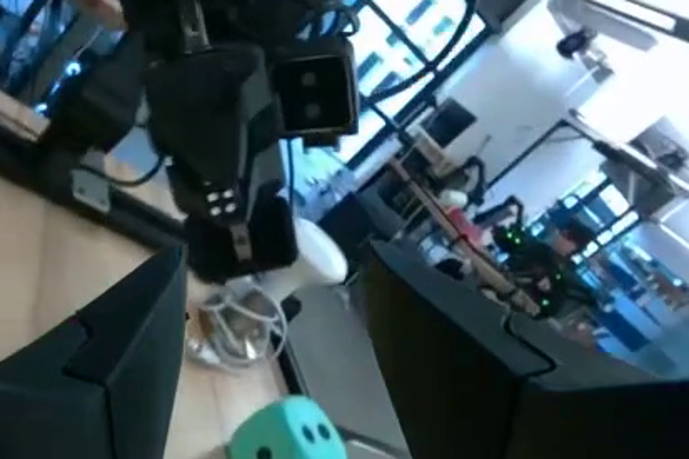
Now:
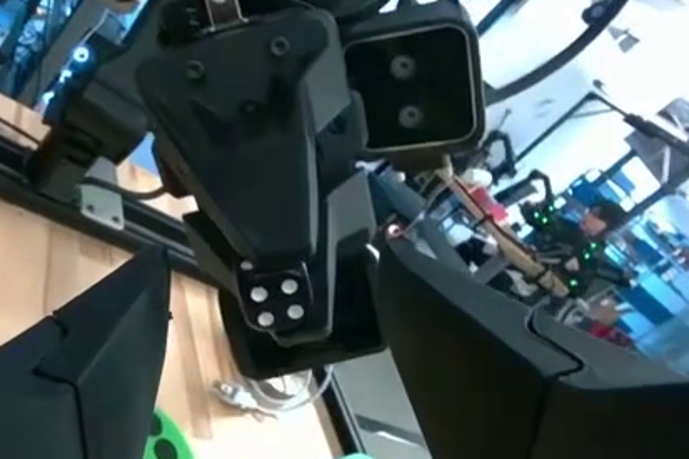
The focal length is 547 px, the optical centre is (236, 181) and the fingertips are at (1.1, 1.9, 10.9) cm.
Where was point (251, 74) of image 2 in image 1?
[210, 82]
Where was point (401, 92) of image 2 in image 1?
[307, 95]
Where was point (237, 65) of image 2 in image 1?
[202, 76]
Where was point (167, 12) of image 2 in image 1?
[158, 39]
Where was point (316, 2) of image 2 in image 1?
[255, 27]
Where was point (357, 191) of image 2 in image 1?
[275, 157]
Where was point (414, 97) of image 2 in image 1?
[316, 98]
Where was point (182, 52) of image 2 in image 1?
[168, 66]
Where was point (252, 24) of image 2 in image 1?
[213, 50]
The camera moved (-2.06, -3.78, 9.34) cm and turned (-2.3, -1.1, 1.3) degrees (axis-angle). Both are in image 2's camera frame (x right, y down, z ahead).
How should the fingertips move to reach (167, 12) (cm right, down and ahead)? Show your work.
In image 1: (158, 39)
Lens distortion: small
Corrected for the turn = (158, 39) rotated by (2.3, 1.1, -1.3) degrees = (164, 17)
Parallax in y = 17 - 12 = 5 px, too small to triangulate
Depth: about 16.6 cm
Right of the camera = (x - centre x) * depth / focal length = (167 - 236) * 16.6 / 547 = -2.1 cm
Down from the camera = (y - centre y) * depth / focal length = (12 - 181) * 16.6 / 547 = -5.1 cm
Offset = (right, down, depth) - fingertips = (-2.1, -5.1, 16.6) - (1.1, 1.9, 10.9) = (-3.2, -7.0, 5.7) cm
Between the fingers? no
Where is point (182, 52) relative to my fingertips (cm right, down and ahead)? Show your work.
In image 1: (168, 66)
Lens distortion: small
Corrected for the turn = (168, 66) rotated by (2.3, 1.1, -1.3) degrees = (175, 45)
Parallax in x = 175 - 182 = -7 px, too small to triangulate
Depth: about 15.0 cm
Right of the camera = (x - centre x) * depth / focal length = (182 - 236) * 15.0 / 547 = -1.5 cm
Down from the camera = (y - centre y) * depth / focal length = (52 - 181) * 15.0 / 547 = -3.5 cm
Offset = (right, down, depth) - fingertips = (-1.5, -3.5, 15.0) - (1.1, 1.9, 10.9) = (-2.6, -5.4, 4.1) cm
Between the fingers? no
